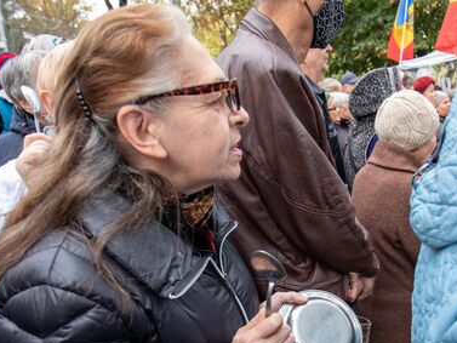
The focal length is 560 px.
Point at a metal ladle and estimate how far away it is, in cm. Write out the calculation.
Location: (268, 273)
Edge pixels: (263, 250), (270, 313)
Span in the image = √((270 − 263)² + (313 − 250)²) = 63 px
Physical span ≈ 11.0 cm
Distance from the camera = focal length × physical span / span in the image = 560 × 11.0 / 63 = 97.8 cm
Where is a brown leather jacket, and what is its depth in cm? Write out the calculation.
Location: (289, 169)
Edge pixels: (247, 13), (323, 287)
Span in the image = √((323 − 247)² + (287 − 13)²) = 284 px
Physical span ≈ 58.9 cm
Distance from the camera = focal length × physical span / span in the image = 560 × 58.9 / 284 = 116.1 cm
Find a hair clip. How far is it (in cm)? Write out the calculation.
Location: (83, 102)
Edge pixels: (75, 78), (93, 123)
Span in the image = √((93 − 75)² + (123 − 78)²) = 48 px
Physical span ≈ 6.8 cm
Distance from the camera = focal length × physical span / span in the image = 560 × 6.8 / 48 = 79.3 cm
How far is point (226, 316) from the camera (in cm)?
82.0
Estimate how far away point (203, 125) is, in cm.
81.6
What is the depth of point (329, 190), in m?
1.144
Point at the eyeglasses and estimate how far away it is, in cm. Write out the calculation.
Location: (203, 90)
Edge pixels: (133, 102), (238, 92)
Span in the image = √((238 − 133)² + (102 − 92)²) = 105 px
Physical span ≈ 16.0 cm
Distance from the camera = focal length × physical span / span in the image = 560 × 16.0 / 105 = 85.3 cm
